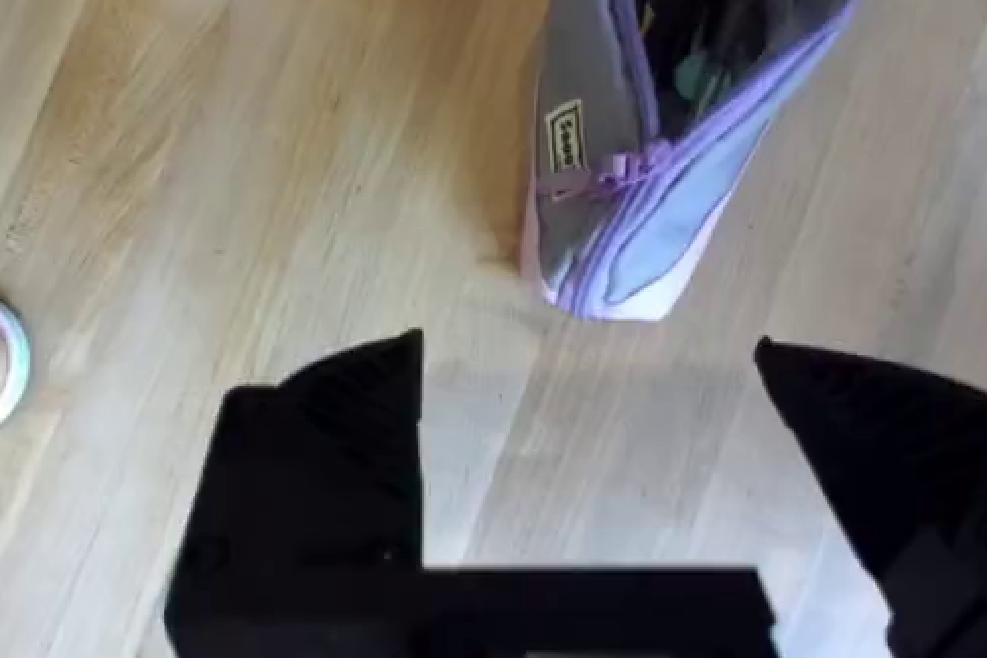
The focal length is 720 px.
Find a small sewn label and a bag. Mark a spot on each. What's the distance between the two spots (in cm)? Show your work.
Small sewn label: pixel (564, 119), depth ≈ 30.0 cm
Bag: pixel (688, 40), depth ≈ 33.4 cm
Gap in the image plane ≈ 7.9 cm
Depth gap = 33.4 − 30.0 = 3.4 cm
Total distance = √(gap in the image plane² + depth gap²) = √(7.9² + 3.4²) = 8.6 cm
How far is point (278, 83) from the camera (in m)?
0.394
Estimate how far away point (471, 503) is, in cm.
34.3
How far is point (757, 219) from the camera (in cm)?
33.6
